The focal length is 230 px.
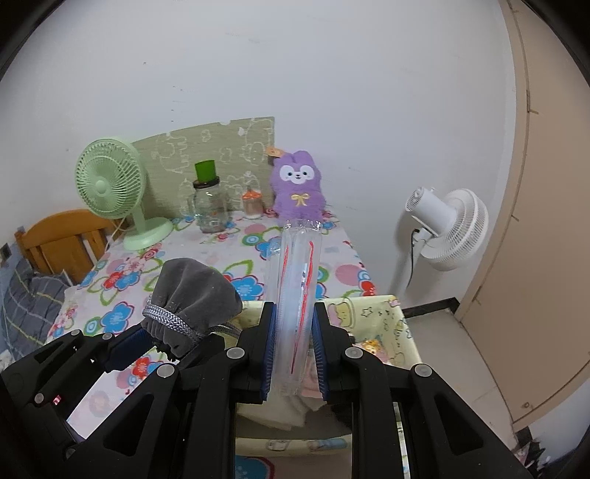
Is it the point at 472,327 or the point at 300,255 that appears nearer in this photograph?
the point at 300,255

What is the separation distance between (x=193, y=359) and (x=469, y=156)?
1017 millimetres

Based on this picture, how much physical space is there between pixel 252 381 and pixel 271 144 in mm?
642

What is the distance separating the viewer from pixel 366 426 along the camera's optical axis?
4.5 centimetres

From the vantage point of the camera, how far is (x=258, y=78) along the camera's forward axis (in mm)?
484

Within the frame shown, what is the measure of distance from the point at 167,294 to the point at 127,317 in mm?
341

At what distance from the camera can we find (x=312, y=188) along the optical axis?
22.40 inches

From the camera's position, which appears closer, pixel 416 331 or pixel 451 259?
pixel 451 259

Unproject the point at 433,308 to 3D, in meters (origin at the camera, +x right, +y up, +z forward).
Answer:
(0.843, -0.332, 1.149)

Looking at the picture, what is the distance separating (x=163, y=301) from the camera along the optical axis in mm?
106

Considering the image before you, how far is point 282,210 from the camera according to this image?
0.568 meters

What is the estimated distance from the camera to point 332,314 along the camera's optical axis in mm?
244

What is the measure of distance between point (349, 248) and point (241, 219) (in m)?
0.319

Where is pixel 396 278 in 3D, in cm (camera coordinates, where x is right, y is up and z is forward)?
(46.6, -11.5, 94.5)

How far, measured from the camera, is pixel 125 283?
0.410 m

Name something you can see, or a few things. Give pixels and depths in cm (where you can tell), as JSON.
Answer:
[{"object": "white floor fan", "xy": [446, 225], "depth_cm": 57.3}, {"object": "wooden chair", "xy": [59, 240]}, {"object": "pouch", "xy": [192, 291], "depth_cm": 11.2}, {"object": "cream patterned fabric basket", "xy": [384, 313], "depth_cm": 24.6}]

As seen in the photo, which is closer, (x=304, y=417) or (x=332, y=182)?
(x=304, y=417)

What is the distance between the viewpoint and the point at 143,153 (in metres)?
0.549
